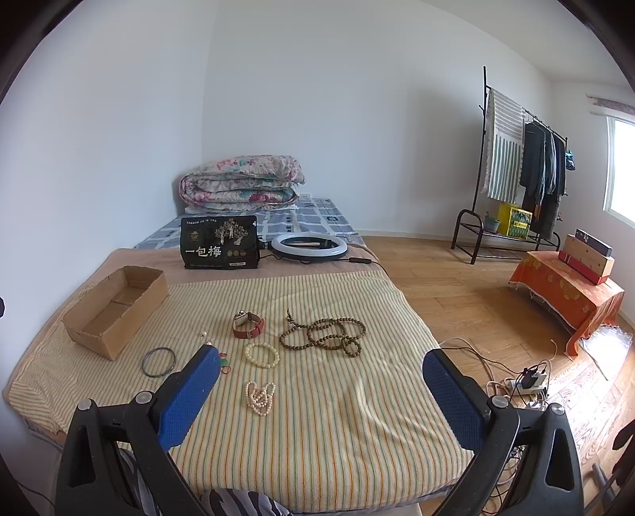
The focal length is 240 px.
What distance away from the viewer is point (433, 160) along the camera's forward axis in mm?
1767

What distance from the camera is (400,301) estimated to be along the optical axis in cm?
56.5

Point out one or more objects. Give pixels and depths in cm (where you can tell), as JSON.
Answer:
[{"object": "clothes rack", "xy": [482, 145]}, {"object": "pearl strand", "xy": [260, 397]}, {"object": "black printed bag", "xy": [220, 242], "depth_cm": 64.8}, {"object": "long brown bead necklace", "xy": [323, 333]}, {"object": "pale bead bracelet", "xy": [261, 355]}, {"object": "ring light", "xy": [309, 246]}]

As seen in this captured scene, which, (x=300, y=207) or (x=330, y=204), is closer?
(x=300, y=207)

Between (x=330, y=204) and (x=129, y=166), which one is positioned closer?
(x=129, y=166)

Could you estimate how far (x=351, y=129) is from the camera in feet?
5.292

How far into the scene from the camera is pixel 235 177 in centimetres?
124.8

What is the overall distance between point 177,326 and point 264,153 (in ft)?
5.184

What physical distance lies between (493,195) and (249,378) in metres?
2.097

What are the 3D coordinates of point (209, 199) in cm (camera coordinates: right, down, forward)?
(-64.0, -44.2, 127.2)

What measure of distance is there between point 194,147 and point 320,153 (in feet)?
3.085

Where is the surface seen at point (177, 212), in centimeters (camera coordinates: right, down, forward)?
(-87.9, -38.9, 129.2)

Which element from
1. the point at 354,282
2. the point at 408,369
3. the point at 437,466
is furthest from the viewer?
the point at 354,282

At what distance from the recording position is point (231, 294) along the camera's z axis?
0.551 m

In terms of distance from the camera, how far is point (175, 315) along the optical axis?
0.461 metres

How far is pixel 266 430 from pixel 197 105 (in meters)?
1.925

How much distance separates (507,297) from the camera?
1.215 m

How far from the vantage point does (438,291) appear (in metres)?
1.271
